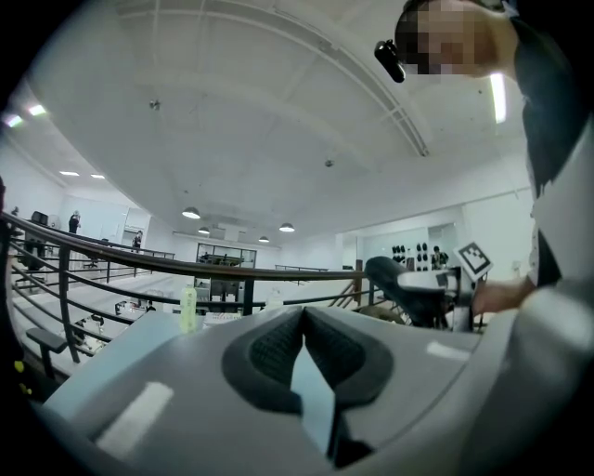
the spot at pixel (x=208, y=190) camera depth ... 423 cm.
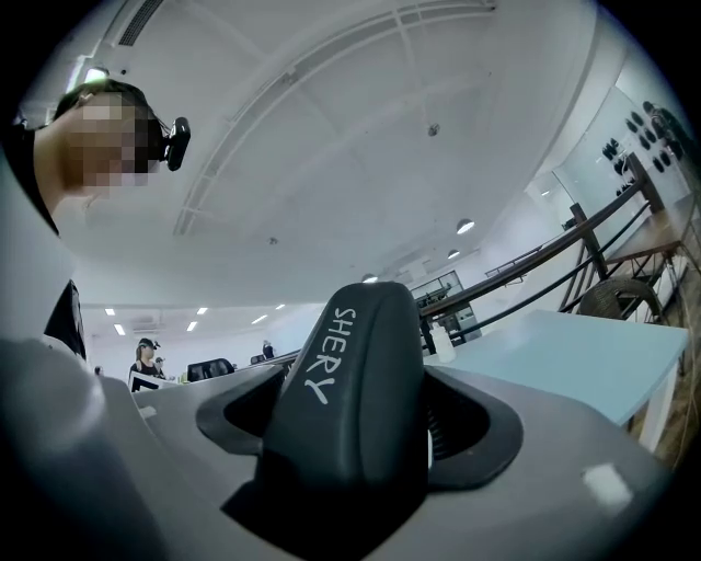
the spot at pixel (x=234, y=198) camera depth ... 228 cm.
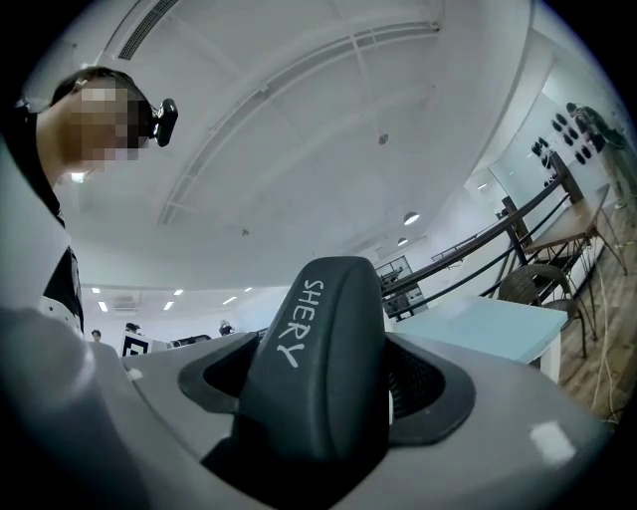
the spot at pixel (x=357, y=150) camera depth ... 282 cm.
